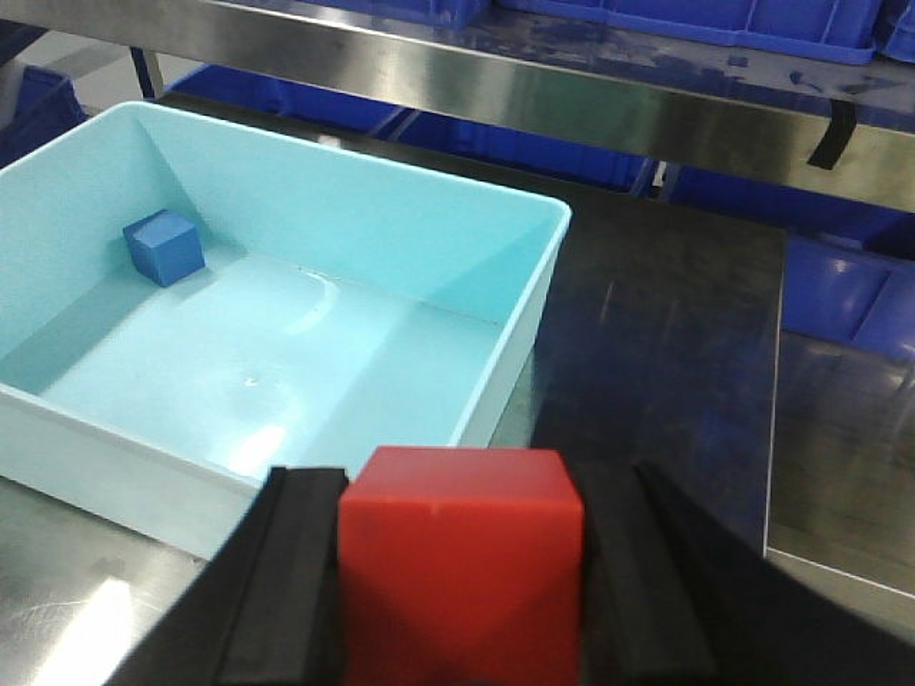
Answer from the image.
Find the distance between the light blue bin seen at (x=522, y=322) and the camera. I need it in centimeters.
Around 35.8 cm.
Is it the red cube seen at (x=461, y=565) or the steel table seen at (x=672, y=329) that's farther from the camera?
That would be the steel table.
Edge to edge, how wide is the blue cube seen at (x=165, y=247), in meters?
Around 0.051 m across.
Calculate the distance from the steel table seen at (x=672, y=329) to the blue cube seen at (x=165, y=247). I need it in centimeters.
Around 34.9 cm, point to point.
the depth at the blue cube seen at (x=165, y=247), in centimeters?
Around 47.7 cm.
